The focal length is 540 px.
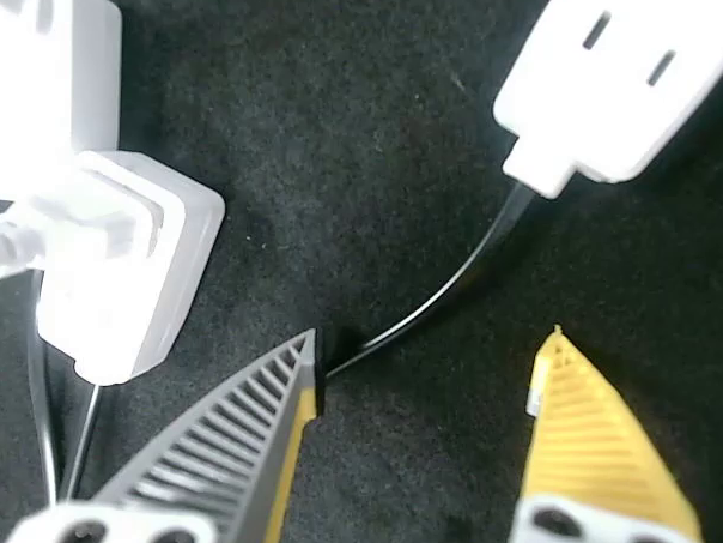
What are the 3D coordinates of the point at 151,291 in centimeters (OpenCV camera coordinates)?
(-4.5, 0.4, 11.5)

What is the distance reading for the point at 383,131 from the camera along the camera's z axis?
0.118 meters

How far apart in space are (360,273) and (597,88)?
6.0 cm

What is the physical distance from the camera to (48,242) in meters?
0.094

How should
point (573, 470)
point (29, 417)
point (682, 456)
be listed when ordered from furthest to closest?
point (29, 417) → point (682, 456) → point (573, 470)

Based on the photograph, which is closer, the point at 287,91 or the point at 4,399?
the point at 287,91

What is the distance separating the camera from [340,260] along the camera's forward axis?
0.124m

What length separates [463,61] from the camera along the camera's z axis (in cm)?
11.3

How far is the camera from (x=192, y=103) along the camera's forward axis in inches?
5.04

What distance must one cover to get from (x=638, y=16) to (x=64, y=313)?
124 millimetres

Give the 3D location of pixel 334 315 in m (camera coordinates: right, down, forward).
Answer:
(-0.006, 0.010, 0.127)

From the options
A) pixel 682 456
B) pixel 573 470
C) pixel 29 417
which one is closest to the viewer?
pixel 573 470

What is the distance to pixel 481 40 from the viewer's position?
0.112 metres

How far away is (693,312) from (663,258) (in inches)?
0.48

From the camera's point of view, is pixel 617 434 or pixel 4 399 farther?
pixel 4 399

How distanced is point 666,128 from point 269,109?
7.9 centimetres

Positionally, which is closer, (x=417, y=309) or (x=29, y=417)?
(x=417, y=309)

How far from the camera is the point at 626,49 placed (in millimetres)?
87

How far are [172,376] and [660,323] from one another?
0.113 meters

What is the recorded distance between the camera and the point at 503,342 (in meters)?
0.118

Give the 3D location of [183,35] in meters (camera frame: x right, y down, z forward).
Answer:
(-0.042, -0.055, 0.127)

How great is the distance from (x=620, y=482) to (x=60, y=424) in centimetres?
14.0

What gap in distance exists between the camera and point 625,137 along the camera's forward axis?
89 mm
